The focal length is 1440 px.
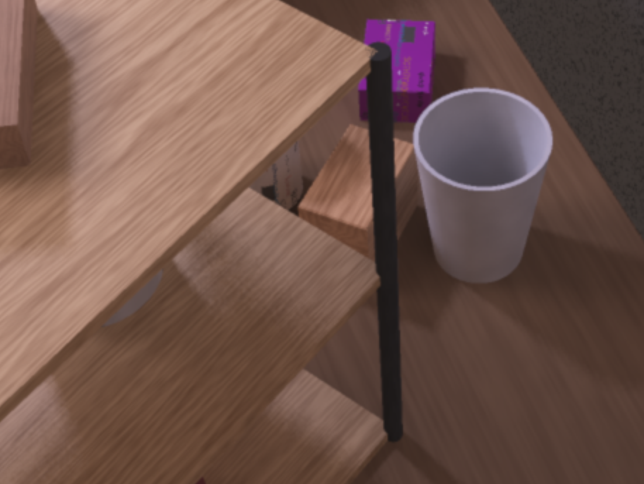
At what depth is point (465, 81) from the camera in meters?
1.052

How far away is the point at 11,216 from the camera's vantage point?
0.576 m

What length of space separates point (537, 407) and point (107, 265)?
1.297 ft

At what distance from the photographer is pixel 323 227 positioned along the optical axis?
0.912 m

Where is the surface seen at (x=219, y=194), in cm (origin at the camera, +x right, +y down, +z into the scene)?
(-4.1, -1.9, 57.7)

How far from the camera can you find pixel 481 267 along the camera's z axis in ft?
3.020

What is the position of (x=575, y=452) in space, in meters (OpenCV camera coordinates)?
(0.151, 0.125, 0.856)

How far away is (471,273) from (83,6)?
367mm

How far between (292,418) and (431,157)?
186 millimetres

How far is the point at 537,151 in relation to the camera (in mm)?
893

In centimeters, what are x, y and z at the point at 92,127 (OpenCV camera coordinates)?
(-9.6, -4.8, 60.3)

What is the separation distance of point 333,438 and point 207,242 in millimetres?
169

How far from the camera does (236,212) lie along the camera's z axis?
0.773m

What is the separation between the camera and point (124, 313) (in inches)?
28.81

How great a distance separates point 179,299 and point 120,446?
8.8 cm

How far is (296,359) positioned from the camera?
71.3 cm

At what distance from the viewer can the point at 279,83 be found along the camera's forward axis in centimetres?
61.3
